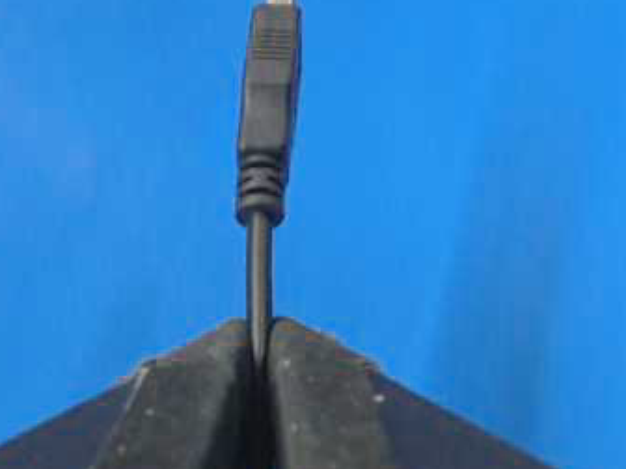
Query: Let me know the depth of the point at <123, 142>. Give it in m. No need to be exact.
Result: About 0.26 metres
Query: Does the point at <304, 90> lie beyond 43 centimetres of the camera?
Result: No
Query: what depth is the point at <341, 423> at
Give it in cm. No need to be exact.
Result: About 10 centimetres
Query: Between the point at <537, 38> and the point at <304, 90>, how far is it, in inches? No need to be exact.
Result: About 2 inches
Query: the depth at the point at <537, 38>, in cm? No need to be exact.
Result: About 27 centimetres
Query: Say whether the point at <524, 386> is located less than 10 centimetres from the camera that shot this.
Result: No
